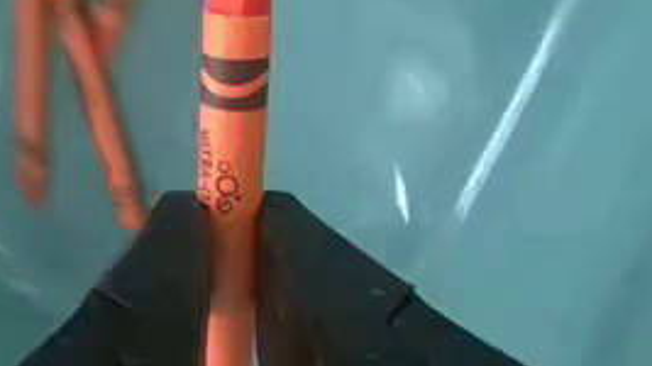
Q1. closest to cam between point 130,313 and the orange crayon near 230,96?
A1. That's point 130,313.

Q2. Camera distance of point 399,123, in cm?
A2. Roughly 22.4 centimeters.

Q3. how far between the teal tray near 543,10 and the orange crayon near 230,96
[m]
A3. About 0.134 meters, straight-line.

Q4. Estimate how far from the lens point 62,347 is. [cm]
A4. Roughly 6.3 centimeters.

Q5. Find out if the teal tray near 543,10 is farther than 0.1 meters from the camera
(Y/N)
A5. Y

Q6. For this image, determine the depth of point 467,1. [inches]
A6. 8.2 inches, roughly.

